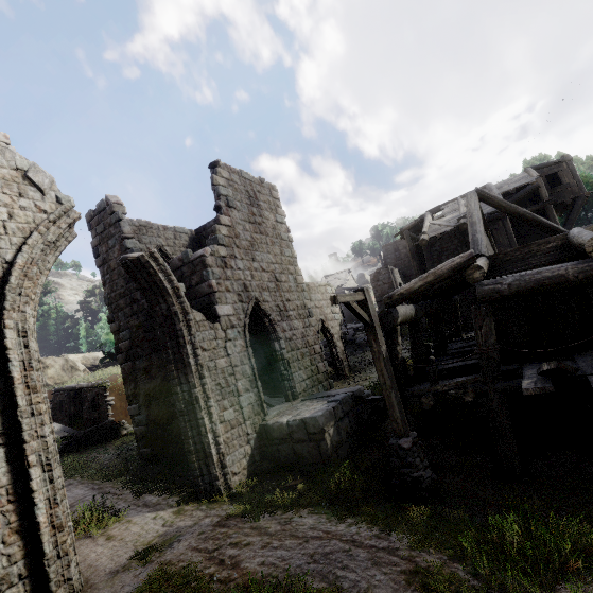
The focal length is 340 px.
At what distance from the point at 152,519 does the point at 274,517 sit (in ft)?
10.6

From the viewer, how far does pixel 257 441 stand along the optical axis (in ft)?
33.9

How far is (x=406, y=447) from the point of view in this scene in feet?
24.4

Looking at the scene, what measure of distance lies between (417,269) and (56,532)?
27.7m

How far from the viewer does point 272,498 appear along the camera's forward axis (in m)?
8.17

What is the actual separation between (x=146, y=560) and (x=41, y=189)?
315 inches

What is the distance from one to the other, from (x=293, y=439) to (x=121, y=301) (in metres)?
8.71

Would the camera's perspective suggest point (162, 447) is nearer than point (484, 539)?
No

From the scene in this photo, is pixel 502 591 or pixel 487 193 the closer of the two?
pixel 502 591

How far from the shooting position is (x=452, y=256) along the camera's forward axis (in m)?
22.6

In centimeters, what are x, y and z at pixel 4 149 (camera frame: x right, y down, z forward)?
(-601, -302, 711)

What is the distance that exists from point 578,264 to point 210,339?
29.9 feet

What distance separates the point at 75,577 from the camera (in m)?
5.86

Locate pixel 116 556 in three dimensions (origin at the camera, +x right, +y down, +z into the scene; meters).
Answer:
(-3.75, 5.43, 6.83)

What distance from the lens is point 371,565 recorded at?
5.35 metres

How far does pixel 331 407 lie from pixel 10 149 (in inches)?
392

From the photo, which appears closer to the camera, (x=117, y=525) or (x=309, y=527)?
(x=309, y=527)

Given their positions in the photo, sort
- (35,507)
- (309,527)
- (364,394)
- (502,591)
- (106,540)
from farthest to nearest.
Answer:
(364,394) → (106,540) → (309,527) → (35,507) → (502,591)

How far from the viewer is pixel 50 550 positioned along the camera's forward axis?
5459 millimetres

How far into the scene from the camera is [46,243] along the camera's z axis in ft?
23.2

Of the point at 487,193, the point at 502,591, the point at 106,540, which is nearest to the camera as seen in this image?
the point at 502,591

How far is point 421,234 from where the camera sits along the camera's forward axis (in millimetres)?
23543

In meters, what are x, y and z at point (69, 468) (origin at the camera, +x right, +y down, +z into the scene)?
(-8.88, 6.76, 12.98)
